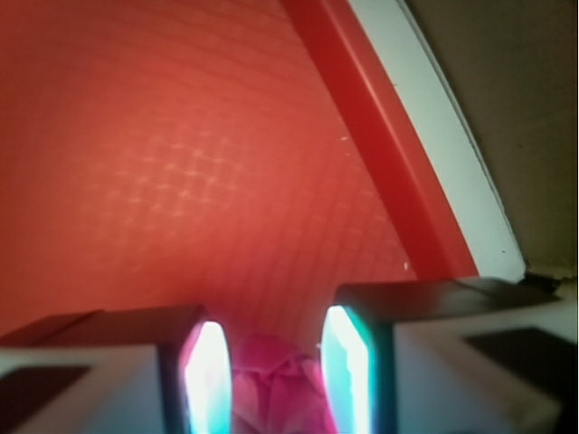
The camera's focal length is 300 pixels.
Question: What's the distance to the spot at pixel (88, 231) from the camera position?
Answer: ~10.9 cm

Question: By how much does the camera's distance to the spot at pixel (415, 63) exceed its distance to the spot at pixel (57, 306)?
Answer: ~2.7 cm

Question: I'm checking: the spot at pixel (246, 139) further than 6 cm from the camera? Write 1 for yes and 0 for no.
Answer: 1

Question: Where along the depth axis is the spot at pixel (550, 270), counting from the camera?
Answer: ~13.1 cm

